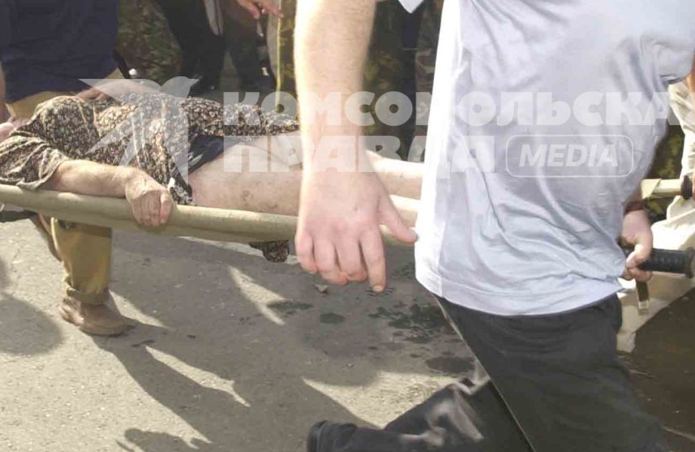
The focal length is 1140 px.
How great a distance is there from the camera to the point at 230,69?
852 cm

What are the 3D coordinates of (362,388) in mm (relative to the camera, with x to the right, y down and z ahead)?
(53, 556, 3978)

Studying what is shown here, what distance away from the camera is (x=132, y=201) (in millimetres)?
3024

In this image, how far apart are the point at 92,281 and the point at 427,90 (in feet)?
12.6

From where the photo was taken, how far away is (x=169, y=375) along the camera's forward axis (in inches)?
164

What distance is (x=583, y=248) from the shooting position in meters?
2.12

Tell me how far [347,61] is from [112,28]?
9.07 feet

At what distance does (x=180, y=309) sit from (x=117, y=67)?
103 centimetres

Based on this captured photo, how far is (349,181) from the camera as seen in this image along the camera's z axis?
185 centimetres

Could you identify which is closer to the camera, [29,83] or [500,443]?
[500,443]

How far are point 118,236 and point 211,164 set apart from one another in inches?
77.6

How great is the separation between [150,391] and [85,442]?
1.24 feet

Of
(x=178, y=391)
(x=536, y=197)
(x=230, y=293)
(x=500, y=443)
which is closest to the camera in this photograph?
(x=536, y=197)

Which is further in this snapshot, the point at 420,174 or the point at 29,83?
the point at 29,83

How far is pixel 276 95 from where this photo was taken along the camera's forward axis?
566 centimetres

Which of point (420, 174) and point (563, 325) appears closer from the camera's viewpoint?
point (563, 325)

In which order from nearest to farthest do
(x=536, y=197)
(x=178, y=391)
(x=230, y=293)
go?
(x=536, y=197) < (x=178, y=391) < (x=230, y=293)

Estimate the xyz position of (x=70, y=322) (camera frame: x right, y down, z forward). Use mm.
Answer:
(-1089, 376, 4601)

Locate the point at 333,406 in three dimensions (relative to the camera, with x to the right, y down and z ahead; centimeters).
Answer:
(-4, 60, 389)

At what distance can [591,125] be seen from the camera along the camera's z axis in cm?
200

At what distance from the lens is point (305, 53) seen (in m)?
1.84

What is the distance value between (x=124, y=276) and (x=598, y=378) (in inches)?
131

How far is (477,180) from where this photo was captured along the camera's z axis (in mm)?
2068
